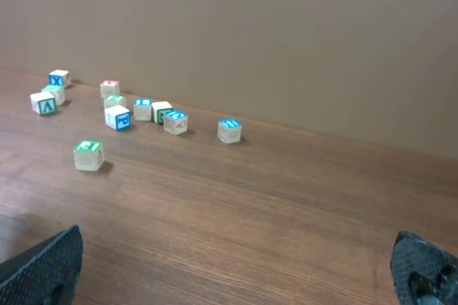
The blue-faced pale wooden cube at column 116, row 114 width?
A: 1.6 in
B: 1.0 in
C: 4.6 in
D: 2.7 in
A

please estimate depth for the plain pale wooden cube at column 89, row 149
A: 16.9 in
B: 8.7 in
A

What's the depth of the blue-faced pale wooden cube at column 116, row 114 in this frame?
A: 11.5 in
B: 73.1 in
C: 39.4 in
D: 21.3 in
D

I need the actual distance from the plain pale wooden cube at column 89, row 149 to the blue-faced pale wooden cube at column 116, row 114, not the on-screen one.
A: 8.0 in
B: 2.9 in
C: 4.8 in
D: 13.4 in
C

